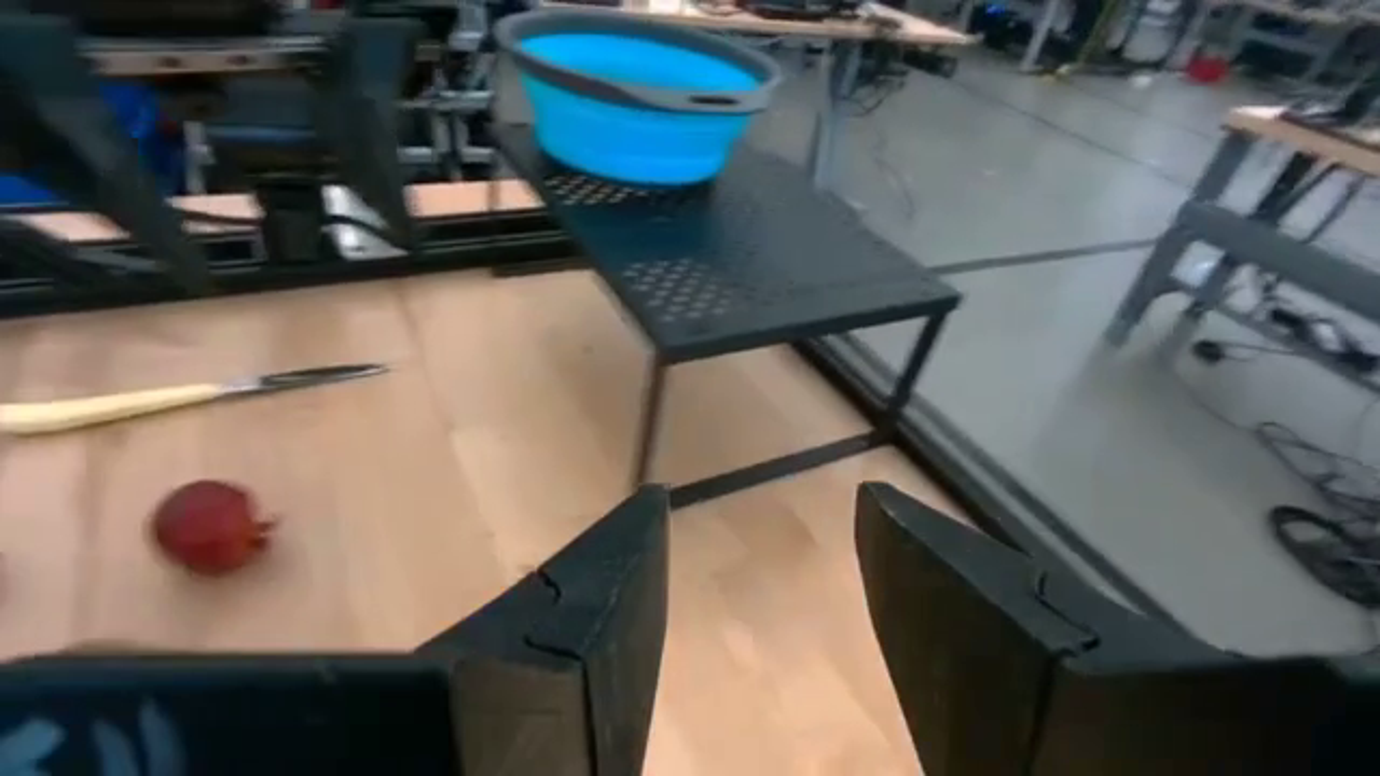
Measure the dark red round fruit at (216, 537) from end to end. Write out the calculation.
True size ≈ 5.0 cm
Edges: (182, 486), (237, 568)
Apparent size = sqrt((237 - 182)^2 + (568 - 486)^2) = 99 px
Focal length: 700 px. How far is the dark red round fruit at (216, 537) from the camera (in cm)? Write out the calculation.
Distance = focal length * true size / apparent size = 700 * 5.0 / 99 = 35.4 cm
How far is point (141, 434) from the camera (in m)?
0.423
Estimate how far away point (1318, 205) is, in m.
2.509
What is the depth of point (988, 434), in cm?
202.6
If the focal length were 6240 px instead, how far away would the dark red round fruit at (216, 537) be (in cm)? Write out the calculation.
Distance = focal length * true size / apparent size = 6240 * 5.0 / 99 = 315.2 cm
